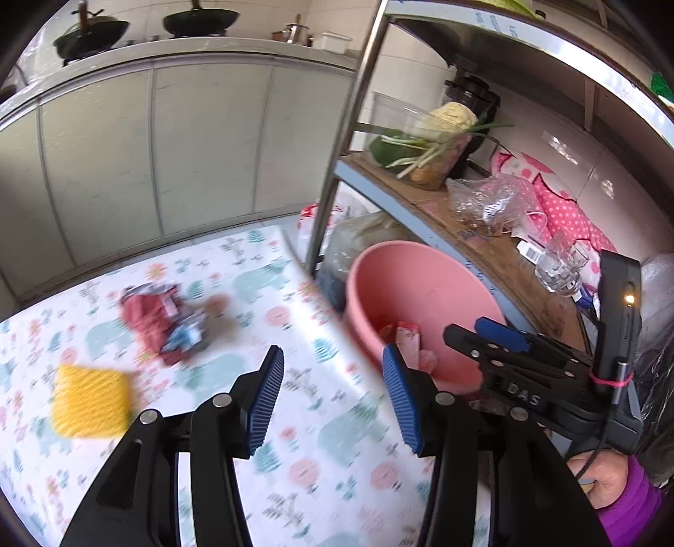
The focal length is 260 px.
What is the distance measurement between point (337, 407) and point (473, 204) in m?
0.357

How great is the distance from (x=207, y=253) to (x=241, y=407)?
0.224 meters

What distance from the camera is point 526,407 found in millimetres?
103

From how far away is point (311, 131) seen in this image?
0.914m

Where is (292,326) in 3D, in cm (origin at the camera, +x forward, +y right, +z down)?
(23.5, -3.9, 3.7)

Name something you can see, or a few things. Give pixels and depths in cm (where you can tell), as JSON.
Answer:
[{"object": "yellow wrapper", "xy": [91, 400]}, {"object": "steel post", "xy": [341, 139], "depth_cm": 49.2}, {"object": "floral tablecloth", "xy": [217, 484], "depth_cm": 4.3}]

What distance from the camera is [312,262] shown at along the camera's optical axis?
730 mm

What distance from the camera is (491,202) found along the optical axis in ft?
1.128

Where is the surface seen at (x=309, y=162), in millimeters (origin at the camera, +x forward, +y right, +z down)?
(1031, -109, -536)

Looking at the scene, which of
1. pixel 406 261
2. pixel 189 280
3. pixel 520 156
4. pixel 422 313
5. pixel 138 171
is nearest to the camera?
pixel 189 280

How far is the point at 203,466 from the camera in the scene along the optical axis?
0.047 m

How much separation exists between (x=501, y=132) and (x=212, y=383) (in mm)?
821

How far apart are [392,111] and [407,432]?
19.56 inches

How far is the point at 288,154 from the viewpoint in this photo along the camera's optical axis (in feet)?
3.086

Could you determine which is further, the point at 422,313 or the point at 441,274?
the point at 422,313

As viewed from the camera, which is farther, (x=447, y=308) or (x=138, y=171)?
(x=138, y=171)

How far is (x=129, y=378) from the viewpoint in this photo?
15.4 centimetres

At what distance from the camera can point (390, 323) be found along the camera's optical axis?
1.488 feet
